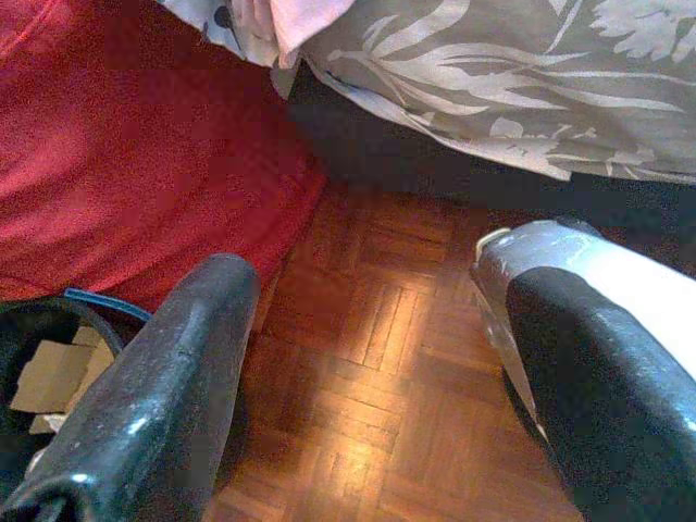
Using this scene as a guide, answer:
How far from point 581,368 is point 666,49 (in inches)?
12.57

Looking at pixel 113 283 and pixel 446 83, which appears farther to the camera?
pixel 113 283

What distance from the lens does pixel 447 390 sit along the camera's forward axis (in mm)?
604

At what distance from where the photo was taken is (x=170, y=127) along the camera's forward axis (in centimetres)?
46.5

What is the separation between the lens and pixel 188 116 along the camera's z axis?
0.479 meters

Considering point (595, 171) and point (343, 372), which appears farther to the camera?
point (343, 372)

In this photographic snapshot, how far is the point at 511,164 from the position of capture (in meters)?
0.451

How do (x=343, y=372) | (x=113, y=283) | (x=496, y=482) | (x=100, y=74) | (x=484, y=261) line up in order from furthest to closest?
(x=343, y=372)
(x=496, y=482)
(x=113, y=283)
(x=100, y=74)
(x=484, y=261)

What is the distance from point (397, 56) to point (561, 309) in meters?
0.335

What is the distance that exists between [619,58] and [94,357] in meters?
0.629

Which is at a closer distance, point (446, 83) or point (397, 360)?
point (446, 83)

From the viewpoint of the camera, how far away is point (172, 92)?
455mm

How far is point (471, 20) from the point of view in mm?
314

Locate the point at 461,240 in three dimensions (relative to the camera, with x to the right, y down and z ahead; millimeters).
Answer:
(169, -30, 653)

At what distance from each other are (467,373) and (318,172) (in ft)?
1.243

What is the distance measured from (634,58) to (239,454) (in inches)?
26.12

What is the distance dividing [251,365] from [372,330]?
8.06 inches

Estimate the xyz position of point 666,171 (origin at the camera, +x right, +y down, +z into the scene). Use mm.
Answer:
(288, -81, 391)

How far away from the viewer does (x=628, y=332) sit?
6.8cm

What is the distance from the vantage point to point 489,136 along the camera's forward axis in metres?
0.421

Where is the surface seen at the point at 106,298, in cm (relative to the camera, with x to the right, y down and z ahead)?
(-25.3, 3.9, 45.6)

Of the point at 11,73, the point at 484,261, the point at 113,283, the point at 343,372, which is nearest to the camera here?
the point at 484,261

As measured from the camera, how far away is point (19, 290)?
0.425 m
